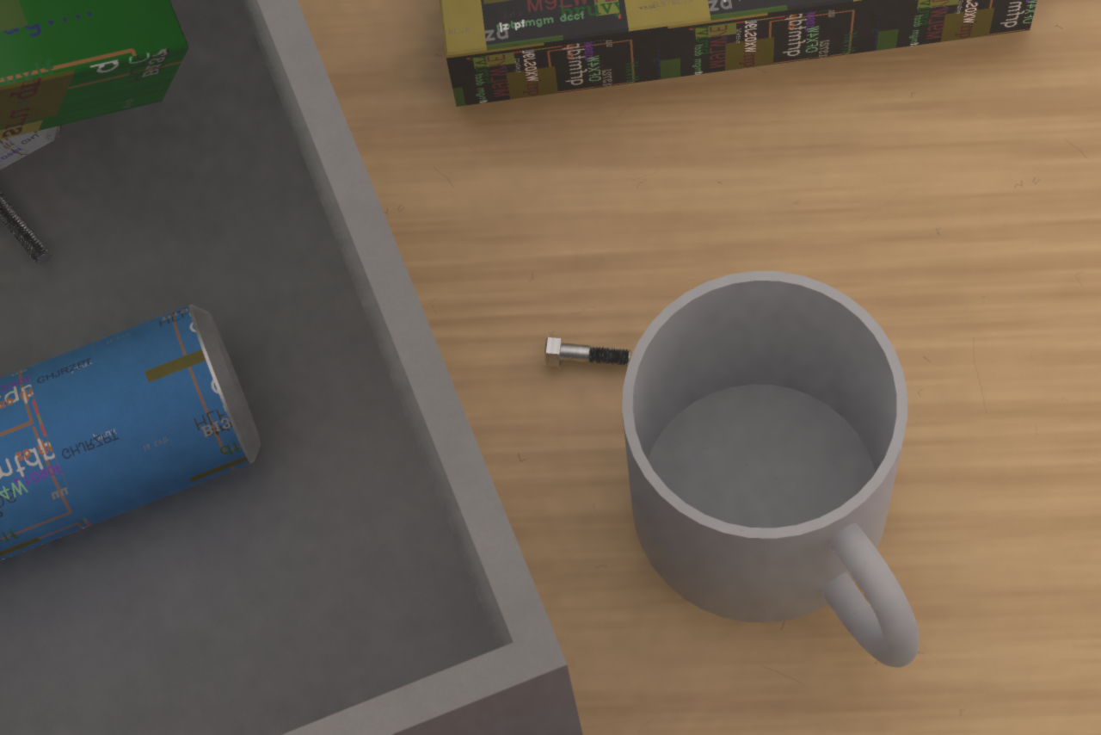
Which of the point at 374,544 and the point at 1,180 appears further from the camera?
the point at 1,180

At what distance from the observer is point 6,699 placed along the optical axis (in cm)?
78.0

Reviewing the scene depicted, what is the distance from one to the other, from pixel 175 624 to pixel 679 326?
18.9 cm

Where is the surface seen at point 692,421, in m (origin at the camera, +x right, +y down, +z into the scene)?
(0.045, 0.017, 0.797)

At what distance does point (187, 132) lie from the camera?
846 mm

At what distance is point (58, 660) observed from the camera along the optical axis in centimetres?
78.3

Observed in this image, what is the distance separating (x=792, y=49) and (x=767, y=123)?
1.02 inches

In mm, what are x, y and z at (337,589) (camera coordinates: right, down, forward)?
(-67, 70, 786)

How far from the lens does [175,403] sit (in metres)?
0.757

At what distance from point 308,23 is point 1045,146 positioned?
25.4cm

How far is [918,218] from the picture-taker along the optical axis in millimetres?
822

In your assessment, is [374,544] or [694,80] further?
[694,80]

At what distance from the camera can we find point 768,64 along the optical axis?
844mm

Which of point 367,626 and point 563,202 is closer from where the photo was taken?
point 367,626

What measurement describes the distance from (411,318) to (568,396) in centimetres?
23.0

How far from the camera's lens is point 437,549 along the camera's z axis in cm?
78.8

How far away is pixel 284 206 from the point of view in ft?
2.736
